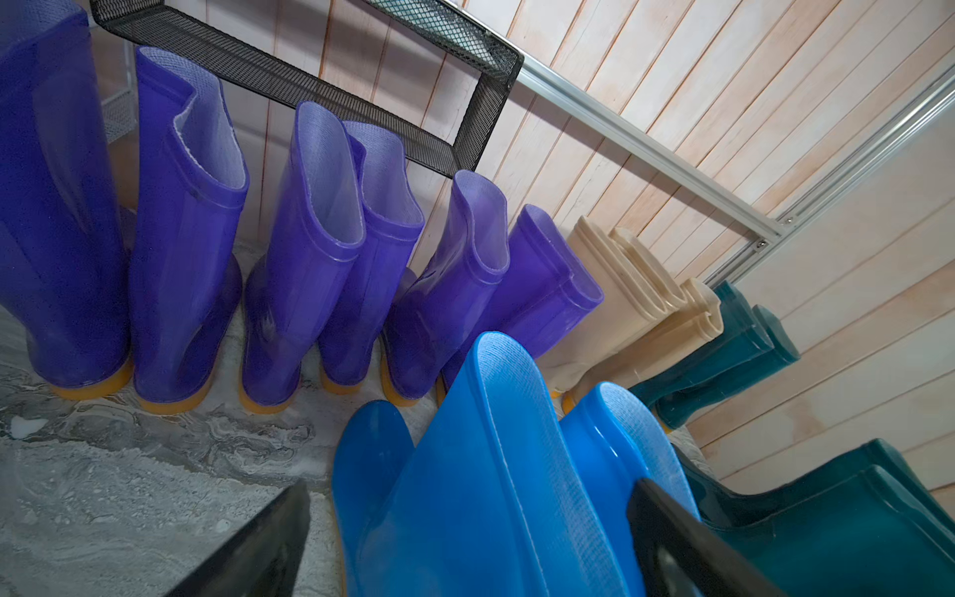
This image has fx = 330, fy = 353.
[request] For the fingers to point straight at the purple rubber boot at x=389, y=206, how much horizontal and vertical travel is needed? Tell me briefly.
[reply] Slide 2.5 inches to the left and 1.3 inches up.
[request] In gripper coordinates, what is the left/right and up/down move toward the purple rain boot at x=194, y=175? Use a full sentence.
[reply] It's 6.1 inches to the left and 2.5 inches up in the gripper's frame.
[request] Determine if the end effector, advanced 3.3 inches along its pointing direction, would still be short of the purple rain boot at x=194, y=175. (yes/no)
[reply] Yes
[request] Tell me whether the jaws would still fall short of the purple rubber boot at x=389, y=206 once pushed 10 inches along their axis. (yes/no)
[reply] No
